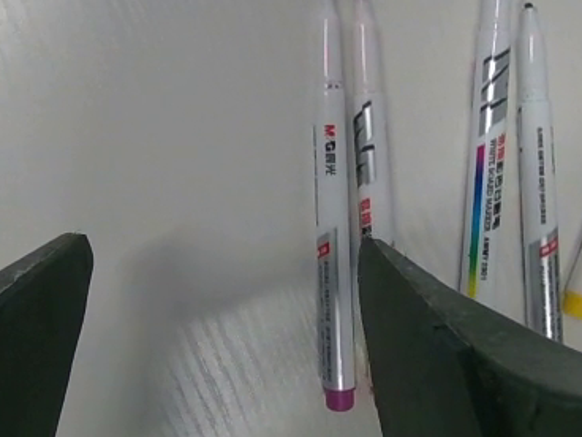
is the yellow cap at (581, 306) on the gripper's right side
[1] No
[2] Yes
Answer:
[2]
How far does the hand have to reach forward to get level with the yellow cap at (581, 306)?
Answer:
0.017 m
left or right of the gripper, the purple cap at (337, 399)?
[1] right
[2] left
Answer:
[1]
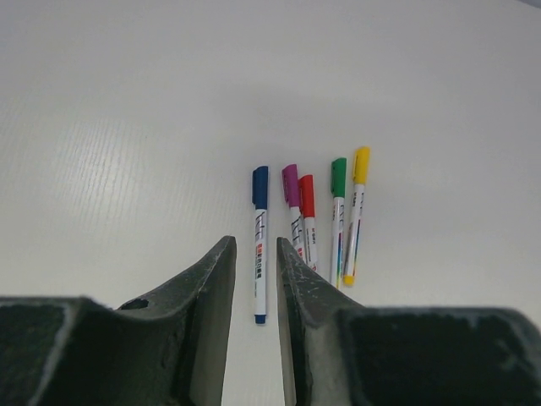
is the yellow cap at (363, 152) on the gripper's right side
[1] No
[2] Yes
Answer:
[2]
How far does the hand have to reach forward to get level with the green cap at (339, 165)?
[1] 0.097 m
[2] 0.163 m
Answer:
[2]
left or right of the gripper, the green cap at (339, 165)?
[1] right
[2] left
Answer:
[1]
